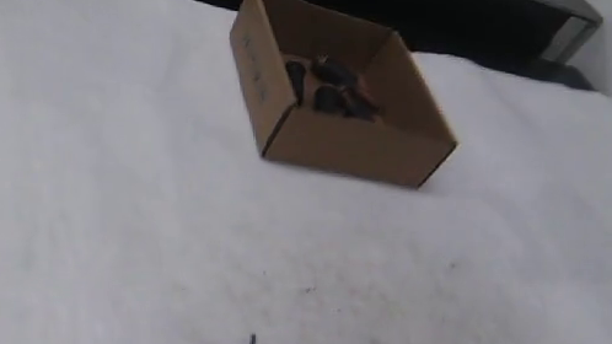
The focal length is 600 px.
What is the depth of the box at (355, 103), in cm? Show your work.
Actual span: about 18.4 cm
Endpoints: (235, 62), (454, 137)
Span in pixels = sqrt((454 - 235)^2 + (137 - 62)^2) = 231 px
Depth = focal length * actual span / span in pixels = 600 * 18.4 / 231 = 47.8 cm
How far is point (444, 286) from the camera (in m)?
0.425
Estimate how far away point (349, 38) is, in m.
0.552
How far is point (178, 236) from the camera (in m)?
0.354
